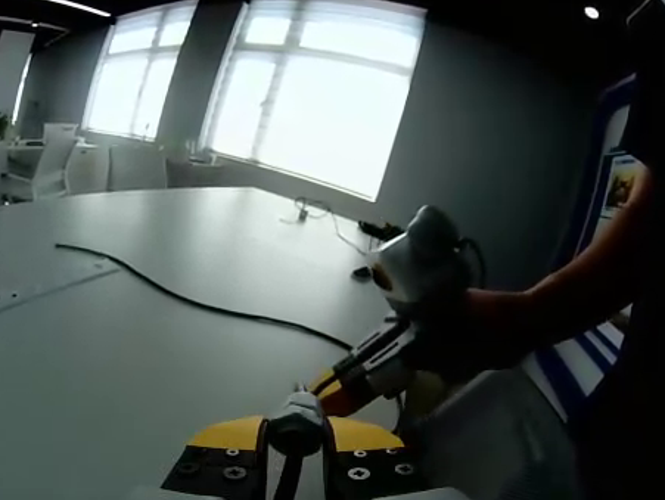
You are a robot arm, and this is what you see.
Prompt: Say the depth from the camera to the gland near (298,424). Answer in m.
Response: That's 0.10m.

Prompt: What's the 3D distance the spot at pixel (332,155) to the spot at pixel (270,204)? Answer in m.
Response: Around 1.05m.

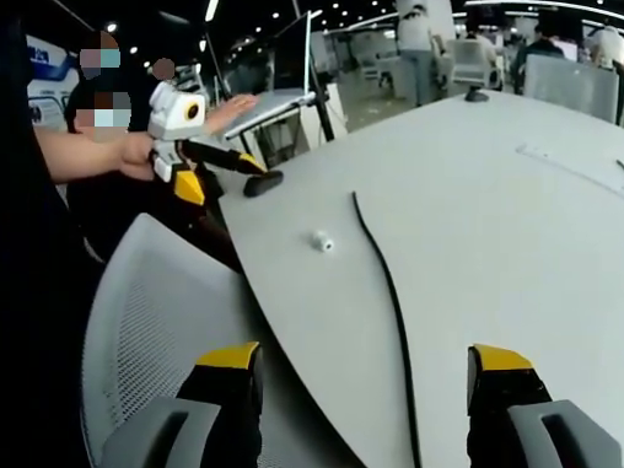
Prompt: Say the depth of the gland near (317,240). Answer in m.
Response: That's 0.37m.

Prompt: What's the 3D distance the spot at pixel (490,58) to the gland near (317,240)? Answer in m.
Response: Around 3.16m.

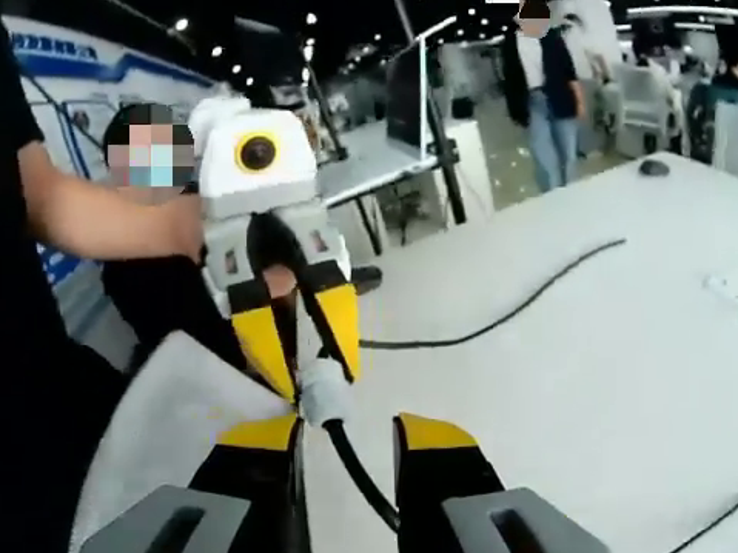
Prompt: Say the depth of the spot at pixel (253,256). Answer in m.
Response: That's 0.18m.

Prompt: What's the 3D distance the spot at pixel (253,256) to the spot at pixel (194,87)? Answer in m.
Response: Around 4.36m.

